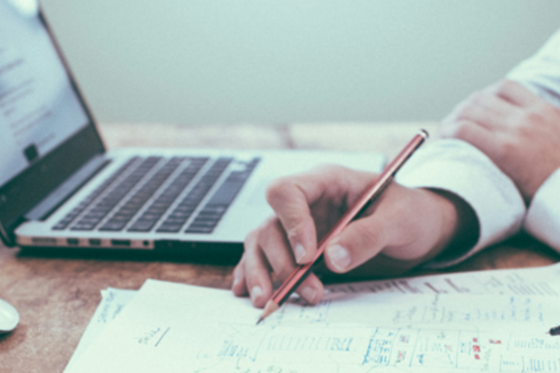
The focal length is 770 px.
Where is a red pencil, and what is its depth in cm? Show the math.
Location: (343, 223)
Endpoints: (258, 323), (424, 131)
Span in pixels = √((424 - 258)² + (323 - 131)²) = 254 px
Real span ≈ 15.2 cm
Distance from the camera = focal length · real span / span in pixels = 770 · 15.2 / 254 = 46.1 cm
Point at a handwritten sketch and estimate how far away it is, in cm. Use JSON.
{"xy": [360, 344], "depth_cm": 39.6}
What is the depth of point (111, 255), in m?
0.53
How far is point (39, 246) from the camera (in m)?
0.53
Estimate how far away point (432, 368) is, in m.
0.37
